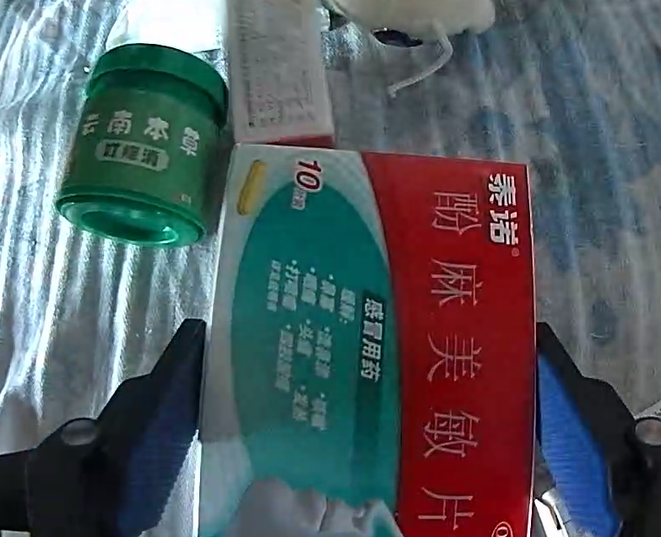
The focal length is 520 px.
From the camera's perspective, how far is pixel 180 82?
0.394ft

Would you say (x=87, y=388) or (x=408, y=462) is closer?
(x=408, y=462)

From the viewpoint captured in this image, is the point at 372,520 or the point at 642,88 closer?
the point at 372,520

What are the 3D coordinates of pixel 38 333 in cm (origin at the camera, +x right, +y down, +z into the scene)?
(-8.9, 2.3, 14.1)

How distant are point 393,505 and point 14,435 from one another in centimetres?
11.6

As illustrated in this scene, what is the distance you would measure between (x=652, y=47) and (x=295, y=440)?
156 mm

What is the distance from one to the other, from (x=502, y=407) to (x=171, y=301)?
89 millimetres

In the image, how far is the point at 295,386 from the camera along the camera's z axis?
10.0 cm

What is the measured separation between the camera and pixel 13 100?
166 mm

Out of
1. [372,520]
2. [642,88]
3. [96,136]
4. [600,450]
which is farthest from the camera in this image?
[642,88]

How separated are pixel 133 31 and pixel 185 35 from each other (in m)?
0.026

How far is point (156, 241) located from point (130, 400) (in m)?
0.060

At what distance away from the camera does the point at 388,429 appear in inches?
3.80

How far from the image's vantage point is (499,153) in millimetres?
134

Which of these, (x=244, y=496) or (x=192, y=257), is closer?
(x=244, y=496)

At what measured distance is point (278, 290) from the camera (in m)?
0.105

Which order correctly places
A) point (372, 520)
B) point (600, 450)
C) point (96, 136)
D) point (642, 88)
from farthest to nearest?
1. point (642, 88)
2. point (96, 136)
3. point (372, 520)
4. point (600, 450)

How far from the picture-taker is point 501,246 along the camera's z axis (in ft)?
0.348

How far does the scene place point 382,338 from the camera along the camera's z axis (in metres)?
0.102

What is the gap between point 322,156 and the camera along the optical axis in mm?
115

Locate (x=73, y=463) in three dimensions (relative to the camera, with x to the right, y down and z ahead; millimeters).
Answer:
(-39, 31, 68)

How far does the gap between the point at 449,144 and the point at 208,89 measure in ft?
0.217

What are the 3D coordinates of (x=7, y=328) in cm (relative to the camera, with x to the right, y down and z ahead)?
(-10.3, 2.2, 14.3)
